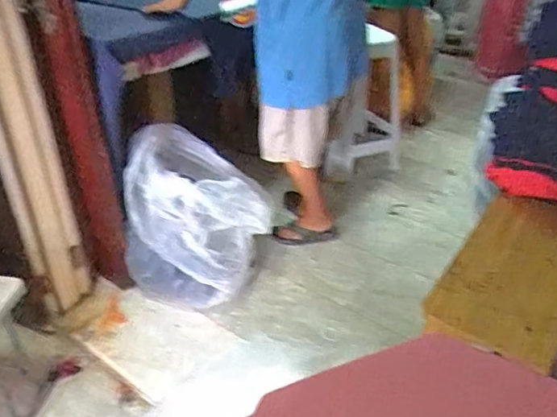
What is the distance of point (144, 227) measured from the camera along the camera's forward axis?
1483 millimetres

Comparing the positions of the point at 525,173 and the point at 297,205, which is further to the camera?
the point at 297,205

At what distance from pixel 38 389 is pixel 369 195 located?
1.400 meters

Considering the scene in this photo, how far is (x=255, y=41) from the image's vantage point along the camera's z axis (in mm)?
1667

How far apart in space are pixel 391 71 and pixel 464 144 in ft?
1.945

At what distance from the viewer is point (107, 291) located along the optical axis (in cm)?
170.7

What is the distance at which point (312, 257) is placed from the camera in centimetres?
184.3

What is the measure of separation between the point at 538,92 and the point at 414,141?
1486 mm

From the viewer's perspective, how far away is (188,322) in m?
1.598

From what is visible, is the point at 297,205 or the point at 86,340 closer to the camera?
the point at 86,340

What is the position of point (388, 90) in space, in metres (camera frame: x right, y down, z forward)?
(0.470, -0.502, 2.189)

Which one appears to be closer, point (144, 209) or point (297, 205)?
point (144, 209)

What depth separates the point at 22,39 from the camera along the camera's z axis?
4.066 feet

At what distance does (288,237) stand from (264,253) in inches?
4.42

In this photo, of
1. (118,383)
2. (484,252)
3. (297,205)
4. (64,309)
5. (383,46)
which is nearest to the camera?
(484,252)

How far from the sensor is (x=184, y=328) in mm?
1589

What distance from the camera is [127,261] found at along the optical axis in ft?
5.236

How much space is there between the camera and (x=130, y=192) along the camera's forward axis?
1.480 metres

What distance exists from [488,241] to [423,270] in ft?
2.364

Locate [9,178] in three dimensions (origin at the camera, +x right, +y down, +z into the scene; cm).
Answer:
(-68.4, -7.7, 133.7)

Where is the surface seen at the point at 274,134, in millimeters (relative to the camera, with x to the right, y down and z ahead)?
(-13, -240, 1687)

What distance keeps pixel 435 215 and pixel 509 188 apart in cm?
79.6

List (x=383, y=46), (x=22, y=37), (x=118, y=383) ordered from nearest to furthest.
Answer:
(x=22, y=37)
(x=118, y=383)
(x=383, y=46)
